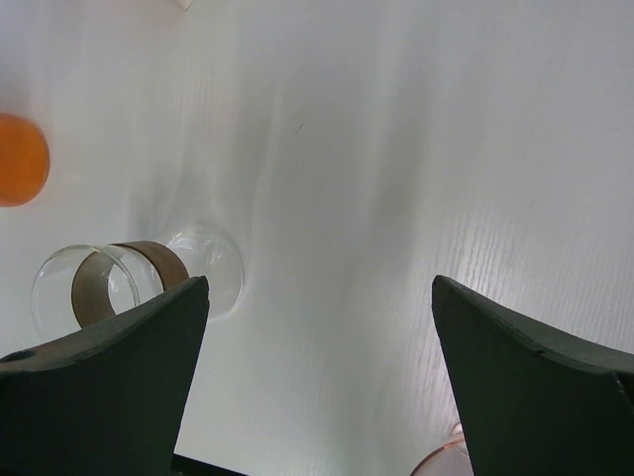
Compare pixel x=88, y=292 with the pink saucer at x=446, y=461: which one is closer to the camera? Answer in a sentence.
=> Between the pink saucer at x=446, y=461 and pixel x=88, y=292, the nearer to the camera turns out to be the pink saucer at x=446, y=461.
In this picture, how far from the camera is pixel x=293, y=129? Tell me briefly.
=> Measured from the camera, pixel x=293, y=129 is 0.323 m away.
Can you tell how far pixel x=532, y=183 is from the camera? Tell me briefly.
=> The camera depth at pixel x=532, y=183 is 0.286 m.
Tell me by how much pixel x=213, y=246 is farther from the camera than pixel x=552, y=243. Answer in a sentence.
=> Subtracting the depth of pixel x=552, y=243 from that of pixel x=213, y=246 gives 0.059 m.
If I'm looking through this camera, how far away is pixel x=388, y=33? Tell me briefly.
=> In camera coordinates, pixel x=388, y=33 has a depth of 0.303 m.
What's the straight distance from pixel x=552, y=243 over to the pink saucer at x=446, y=461? Answer in a sentence.
=> Going straight from pixel x=552, y=243 to the pink saucer at x=446, y=461 covers 0.173 m.
Tell me the distance from the viewpoint to pixel x=256, y=103. Tell me briefly.
=> The camera is separated from pixel x=256, y=103 by 0.329 m.
